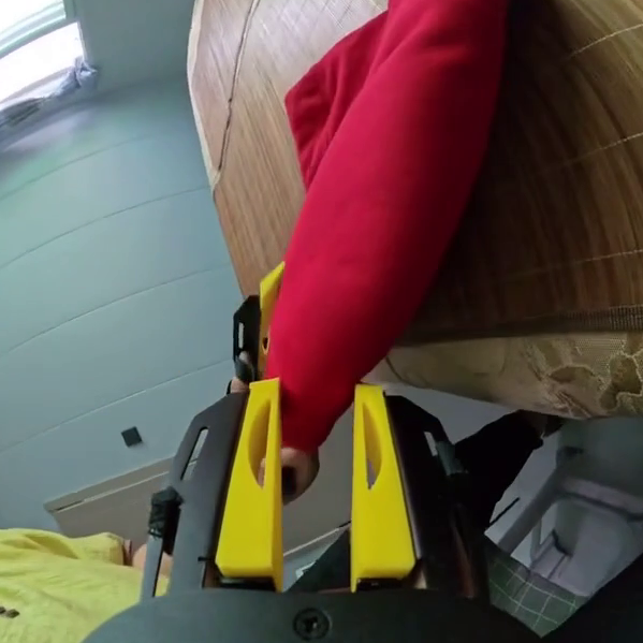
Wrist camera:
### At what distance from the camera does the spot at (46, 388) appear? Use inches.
About 50.2 inches

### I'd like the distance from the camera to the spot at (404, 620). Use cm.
About 3.3 centimetres

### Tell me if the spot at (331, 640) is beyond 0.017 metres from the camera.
Yes

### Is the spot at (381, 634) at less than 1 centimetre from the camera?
No

